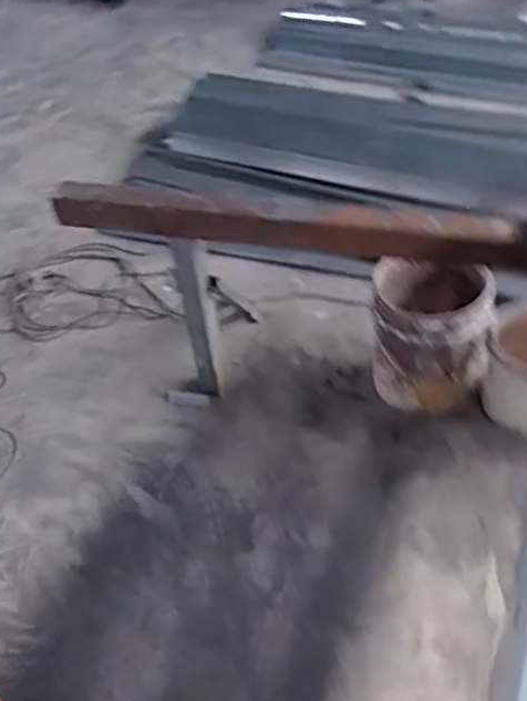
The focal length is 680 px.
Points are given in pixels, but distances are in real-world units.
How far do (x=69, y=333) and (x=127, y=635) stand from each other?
1.153 m

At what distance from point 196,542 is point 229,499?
149 mm

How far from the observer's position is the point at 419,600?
1.539 m

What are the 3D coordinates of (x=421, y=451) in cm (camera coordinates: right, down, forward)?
(42.3, 27.4, 182.1)

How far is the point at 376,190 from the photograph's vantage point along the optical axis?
8.451ft

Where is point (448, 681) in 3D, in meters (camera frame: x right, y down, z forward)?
(0.403, 0.717, 1.409)

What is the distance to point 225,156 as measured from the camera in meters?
2.884

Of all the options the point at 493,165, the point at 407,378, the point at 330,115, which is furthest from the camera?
the point at 330,115

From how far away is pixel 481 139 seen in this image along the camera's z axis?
7.779 ft

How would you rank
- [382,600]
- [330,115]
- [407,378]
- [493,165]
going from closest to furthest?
[382,600]
[407,378]
[493,165]
[330,115]

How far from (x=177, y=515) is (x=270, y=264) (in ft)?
2.775

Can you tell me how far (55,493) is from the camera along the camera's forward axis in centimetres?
184.9

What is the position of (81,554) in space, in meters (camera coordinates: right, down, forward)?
(-0.481, 0.538, 1.741)

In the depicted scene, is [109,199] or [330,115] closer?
[109,199]

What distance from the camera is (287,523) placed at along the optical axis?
5.734 feet

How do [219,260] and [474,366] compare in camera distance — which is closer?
[474,366]

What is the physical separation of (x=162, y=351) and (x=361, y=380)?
0.680 meters

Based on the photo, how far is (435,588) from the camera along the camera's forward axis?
1550mm

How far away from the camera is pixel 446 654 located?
145.1 centimetres

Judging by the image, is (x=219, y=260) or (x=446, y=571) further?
(x=219, y=260)

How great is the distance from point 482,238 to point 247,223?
0.511 meters

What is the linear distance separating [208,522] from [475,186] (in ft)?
4.744

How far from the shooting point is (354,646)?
1.493 metres
